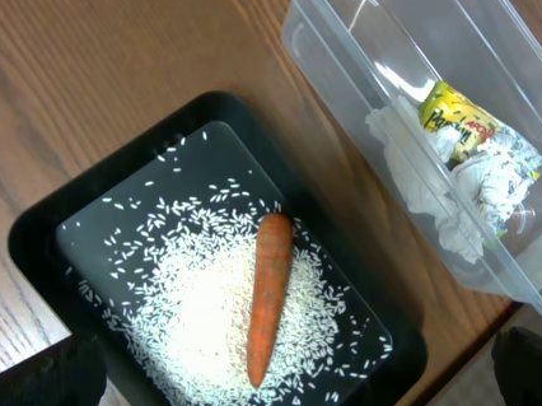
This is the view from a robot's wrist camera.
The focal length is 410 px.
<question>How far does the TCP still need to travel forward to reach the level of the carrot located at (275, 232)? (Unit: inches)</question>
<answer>About 8.0 in</answer>
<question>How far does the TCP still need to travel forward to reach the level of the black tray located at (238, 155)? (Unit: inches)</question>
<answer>About 9.9 in</answer>
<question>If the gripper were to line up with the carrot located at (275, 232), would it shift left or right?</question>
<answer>Left</answer>
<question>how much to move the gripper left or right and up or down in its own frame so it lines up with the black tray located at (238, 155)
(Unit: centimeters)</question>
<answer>Left by 4.8 cm; down by 4.0 cm</answer>
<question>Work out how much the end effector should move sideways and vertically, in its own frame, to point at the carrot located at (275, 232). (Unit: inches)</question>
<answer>Left by 0.6 in; down by 3.3 in</answer>
